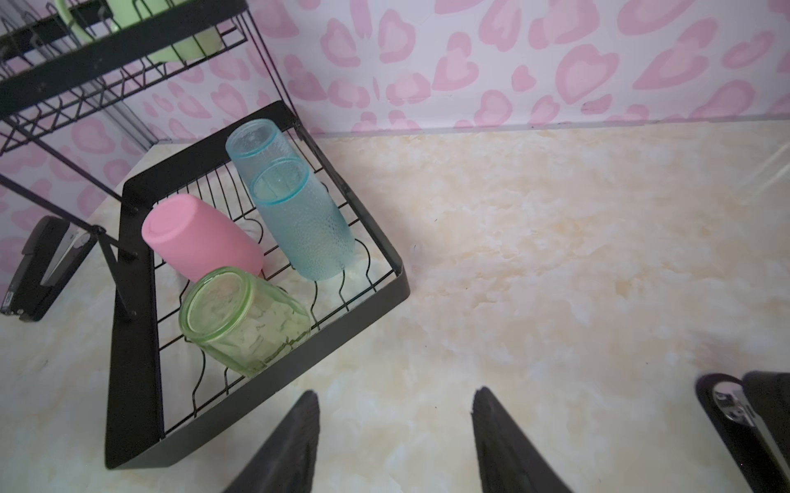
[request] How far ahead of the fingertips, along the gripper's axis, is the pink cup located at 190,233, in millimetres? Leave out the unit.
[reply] 187
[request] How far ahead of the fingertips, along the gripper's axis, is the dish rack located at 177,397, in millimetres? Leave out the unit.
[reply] 134
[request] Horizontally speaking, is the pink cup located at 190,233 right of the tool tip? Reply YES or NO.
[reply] NO
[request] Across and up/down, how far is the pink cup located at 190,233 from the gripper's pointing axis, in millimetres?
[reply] left: 194, down: 22
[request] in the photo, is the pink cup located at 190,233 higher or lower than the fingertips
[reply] higher
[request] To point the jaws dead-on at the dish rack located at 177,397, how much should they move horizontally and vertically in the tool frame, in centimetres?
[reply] left: 22.6, down: 17.7
